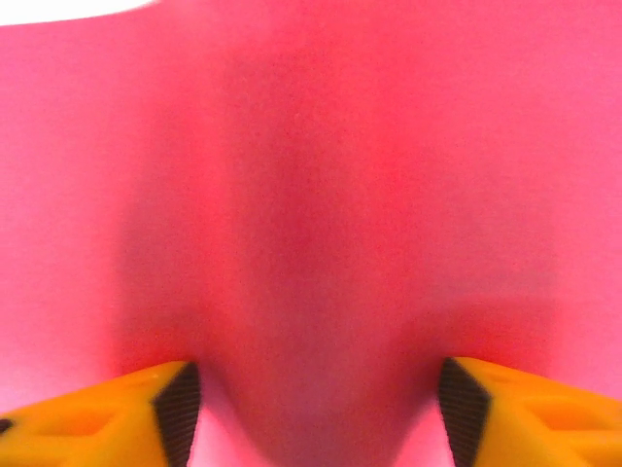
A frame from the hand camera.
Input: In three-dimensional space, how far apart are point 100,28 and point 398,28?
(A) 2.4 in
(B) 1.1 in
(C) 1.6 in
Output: (A)
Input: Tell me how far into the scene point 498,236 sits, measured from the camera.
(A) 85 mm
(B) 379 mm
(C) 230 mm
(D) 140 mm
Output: (A)
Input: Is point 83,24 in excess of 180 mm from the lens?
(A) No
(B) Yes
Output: (A)
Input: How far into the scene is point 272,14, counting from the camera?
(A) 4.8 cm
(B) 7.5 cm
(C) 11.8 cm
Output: (B)
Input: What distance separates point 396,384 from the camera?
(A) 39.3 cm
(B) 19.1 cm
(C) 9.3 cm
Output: (C)
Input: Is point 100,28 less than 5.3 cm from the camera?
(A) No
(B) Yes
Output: (A)
